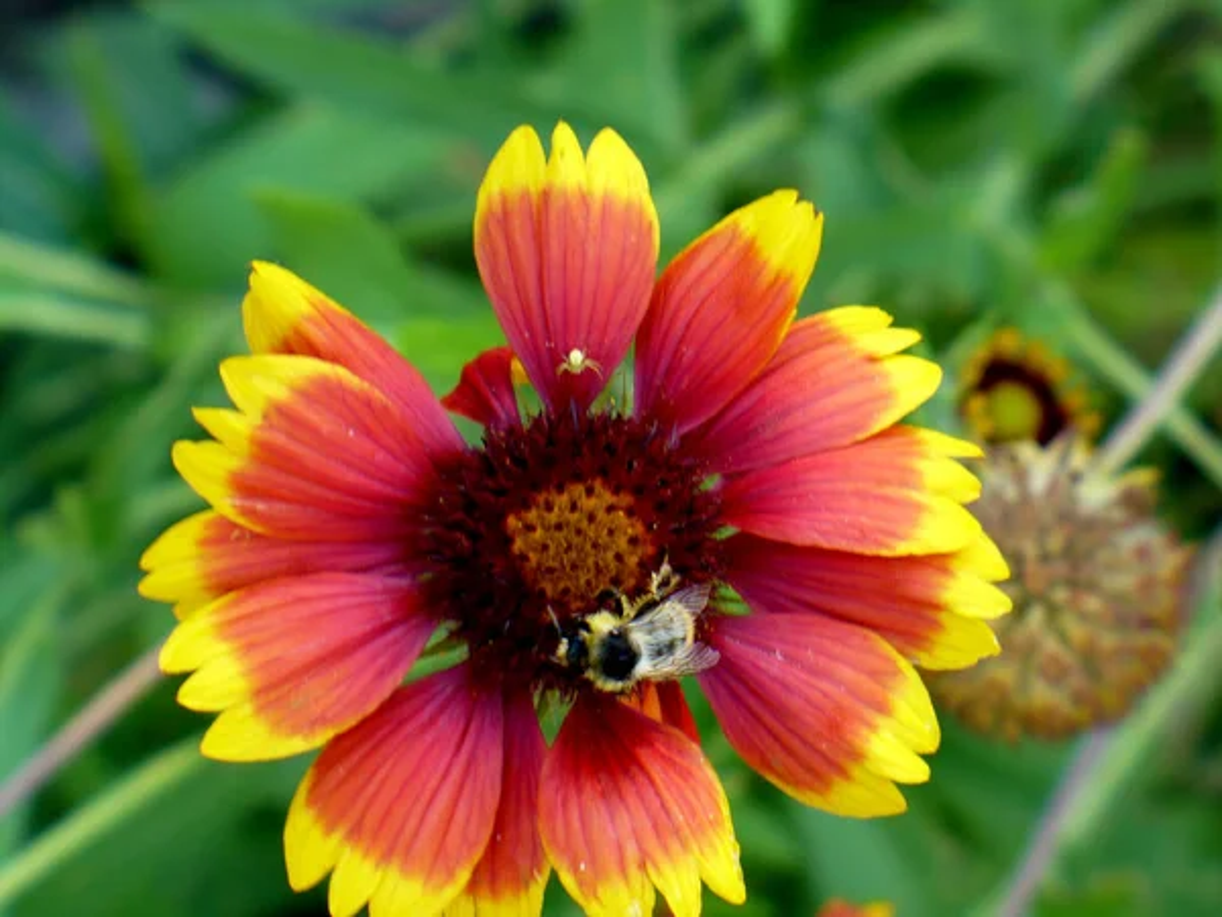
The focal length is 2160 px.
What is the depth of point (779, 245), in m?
0.170
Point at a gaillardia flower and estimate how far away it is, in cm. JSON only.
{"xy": [1070, 596], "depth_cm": 19.7}
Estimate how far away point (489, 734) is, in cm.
17.2
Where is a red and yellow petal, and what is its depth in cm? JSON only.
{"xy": [567, 257], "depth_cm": 17.3}
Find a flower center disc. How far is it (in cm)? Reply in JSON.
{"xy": [561, 534], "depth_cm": 17.6}
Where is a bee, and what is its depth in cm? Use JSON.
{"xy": [640, 636], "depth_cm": 16.9}
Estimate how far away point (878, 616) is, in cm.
16.8
